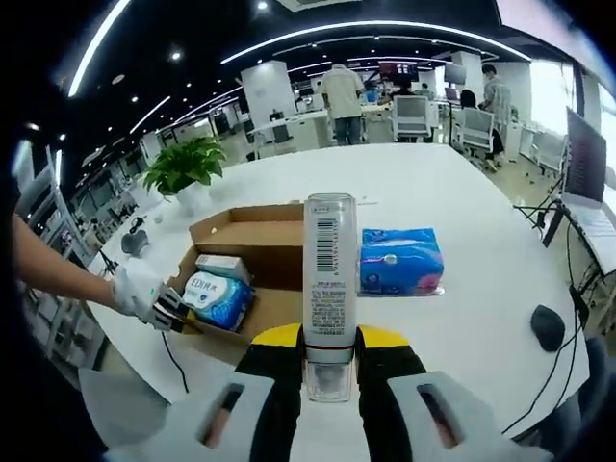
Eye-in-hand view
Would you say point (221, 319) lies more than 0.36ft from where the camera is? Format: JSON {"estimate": true}
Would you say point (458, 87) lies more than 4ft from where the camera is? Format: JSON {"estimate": true}
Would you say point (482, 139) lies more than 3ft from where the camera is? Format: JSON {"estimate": true}
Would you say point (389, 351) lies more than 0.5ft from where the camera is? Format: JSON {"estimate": false}
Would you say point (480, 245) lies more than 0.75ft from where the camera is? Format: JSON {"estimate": true}
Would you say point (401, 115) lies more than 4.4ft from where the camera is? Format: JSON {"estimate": true}
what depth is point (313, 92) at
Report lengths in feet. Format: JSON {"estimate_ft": 15.7}
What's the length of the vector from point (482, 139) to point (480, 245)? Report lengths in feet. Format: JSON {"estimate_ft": 8.7}
